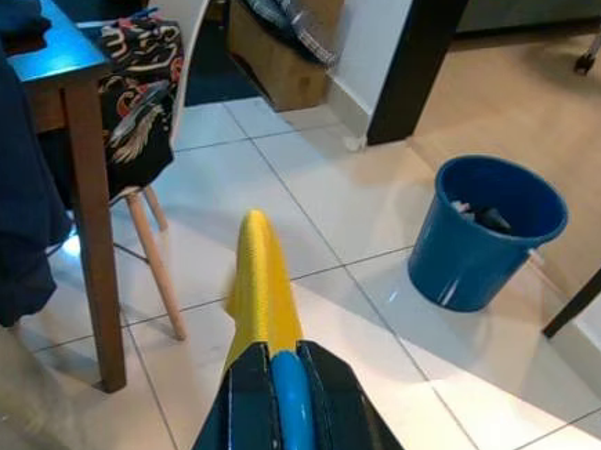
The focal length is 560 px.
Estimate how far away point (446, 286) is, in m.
1.292
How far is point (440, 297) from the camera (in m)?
1.325
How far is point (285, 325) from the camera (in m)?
0.126
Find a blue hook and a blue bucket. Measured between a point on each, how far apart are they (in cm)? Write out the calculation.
Blue hook: pixel (292, 431), depth ≈ 7.9 cm
Blue bucket: pixel (488, 235), depth ≈ 112.7 cm
Difference in the image plane ≈ 52.2 cm
Depth difference = 112.7 - 7.9 = 104.8 cm
Distance = √(difference in the image plane² + depth difference²) = √(52.2² + 104.8²) = 117.1 cm
